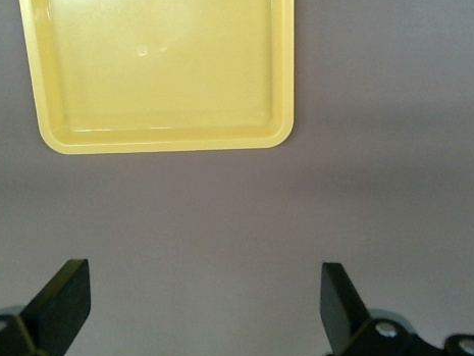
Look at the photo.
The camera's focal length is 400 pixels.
- What's the horizontal offset of the yellow tray at (156, 43) from the tool tip in this view in centimetres?
- left 8.9cm
- Measure how far the yellow tray at (156, 43) sits above or below the gripper's centerline in the wrist view. Answer in centimetres.
- up 12.6cm
- Along the gripper's pointing direction, how far is the fingertip plane from the yellow tray at (156, 43) in centimetres?
- approximately 37.3cm
